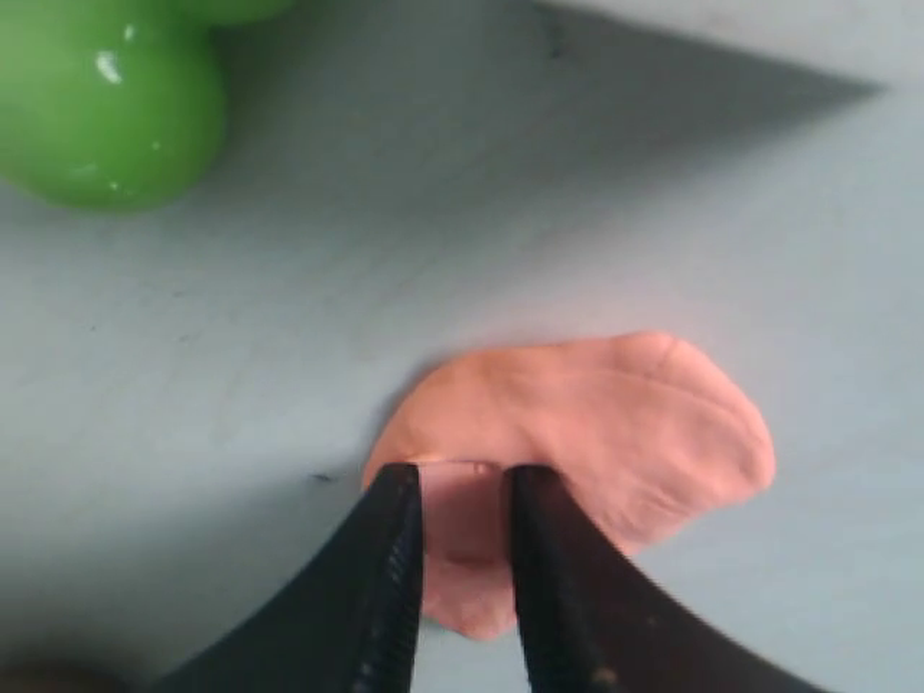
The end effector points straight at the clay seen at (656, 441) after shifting 1 inch to the right and 1 inch up.
